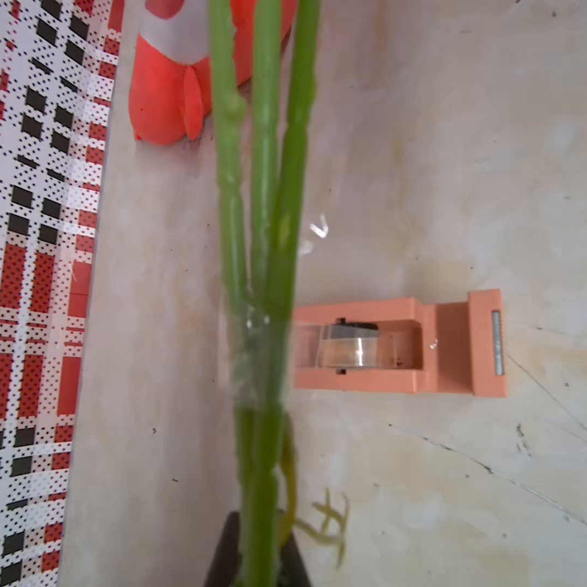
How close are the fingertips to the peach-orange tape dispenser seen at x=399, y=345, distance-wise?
124 millimetres.

